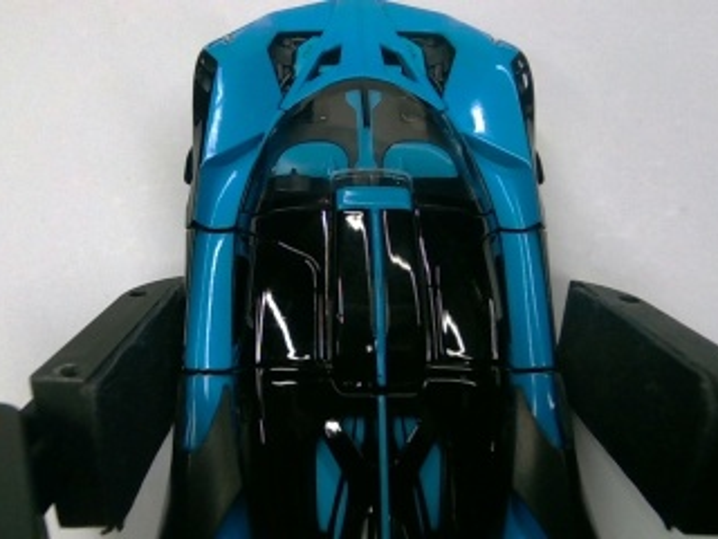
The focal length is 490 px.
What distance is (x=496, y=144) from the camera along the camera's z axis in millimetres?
84

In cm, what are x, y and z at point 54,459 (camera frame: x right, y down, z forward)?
(-4.1, 2.6, 6.3)

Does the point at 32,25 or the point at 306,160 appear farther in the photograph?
the point at 32,25

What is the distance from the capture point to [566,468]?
75 mm

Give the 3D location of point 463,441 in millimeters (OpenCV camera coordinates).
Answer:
(16, 26, 74)

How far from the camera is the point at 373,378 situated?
0.239 ft

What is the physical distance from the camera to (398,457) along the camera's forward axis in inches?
2.87

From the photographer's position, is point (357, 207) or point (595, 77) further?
point (595, 77)

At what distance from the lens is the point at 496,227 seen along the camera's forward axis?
0.082 metres

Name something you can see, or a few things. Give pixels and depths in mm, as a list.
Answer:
- blue toy car [371, 279]: 75 mm

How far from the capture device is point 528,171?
0.084 m

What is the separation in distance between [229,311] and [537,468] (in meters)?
0.052

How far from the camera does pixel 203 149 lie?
80 mm

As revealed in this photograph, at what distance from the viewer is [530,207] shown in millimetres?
83

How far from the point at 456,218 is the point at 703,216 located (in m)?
0.115

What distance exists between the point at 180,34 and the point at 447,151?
0.098 m

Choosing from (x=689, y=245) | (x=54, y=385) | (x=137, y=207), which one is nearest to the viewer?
(x=54, y=385)

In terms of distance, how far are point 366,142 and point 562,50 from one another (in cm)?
10.8
